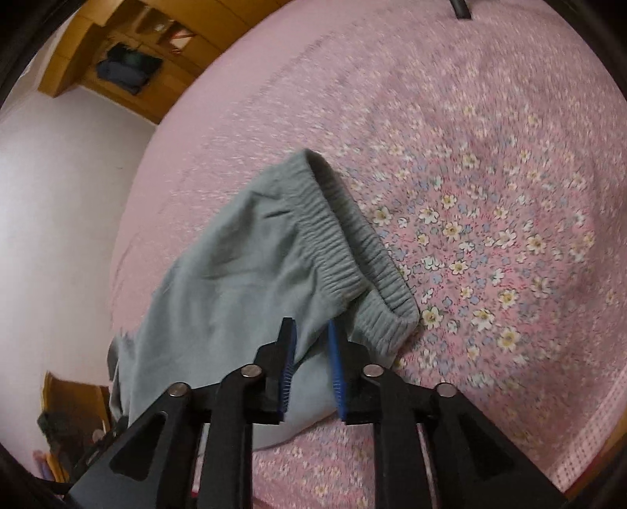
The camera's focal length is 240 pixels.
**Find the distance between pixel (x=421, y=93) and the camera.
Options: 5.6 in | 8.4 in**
5.6 in

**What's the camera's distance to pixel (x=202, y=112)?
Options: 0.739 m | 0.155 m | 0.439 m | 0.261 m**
0.439 m

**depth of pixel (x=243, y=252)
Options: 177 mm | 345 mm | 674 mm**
177 mm

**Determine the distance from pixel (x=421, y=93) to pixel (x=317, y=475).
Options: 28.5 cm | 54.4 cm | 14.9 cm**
28.5 cm

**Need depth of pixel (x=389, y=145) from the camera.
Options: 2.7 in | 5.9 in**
5.9 in

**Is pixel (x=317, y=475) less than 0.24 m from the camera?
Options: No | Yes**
Yes

